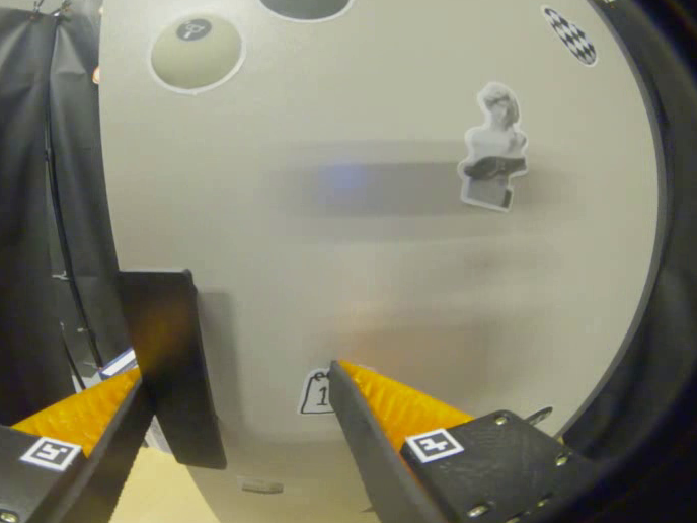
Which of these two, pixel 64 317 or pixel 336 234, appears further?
pixel 64 317

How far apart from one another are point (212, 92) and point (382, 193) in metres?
0.078

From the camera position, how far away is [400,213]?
12.3cm

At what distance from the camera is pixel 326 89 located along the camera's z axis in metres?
0.107

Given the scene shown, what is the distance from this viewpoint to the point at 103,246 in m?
0.538

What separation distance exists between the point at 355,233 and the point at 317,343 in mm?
54

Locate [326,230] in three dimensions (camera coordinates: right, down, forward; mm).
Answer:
(-8, -13, 123)

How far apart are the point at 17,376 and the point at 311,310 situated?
2.488ft

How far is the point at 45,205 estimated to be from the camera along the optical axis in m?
0.469

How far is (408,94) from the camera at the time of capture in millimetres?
110

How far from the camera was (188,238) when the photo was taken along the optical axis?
0.389ft

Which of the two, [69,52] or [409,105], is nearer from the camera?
[409,105]

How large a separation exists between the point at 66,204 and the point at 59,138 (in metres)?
0.172

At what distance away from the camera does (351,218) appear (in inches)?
4.81

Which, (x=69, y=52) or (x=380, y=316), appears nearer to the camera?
(x=380, y=316)

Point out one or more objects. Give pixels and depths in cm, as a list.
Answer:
- shut-looking door (378, 197): 12.1 cm

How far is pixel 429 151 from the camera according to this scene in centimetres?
11.7

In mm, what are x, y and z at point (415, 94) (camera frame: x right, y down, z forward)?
(30, -70, 110)
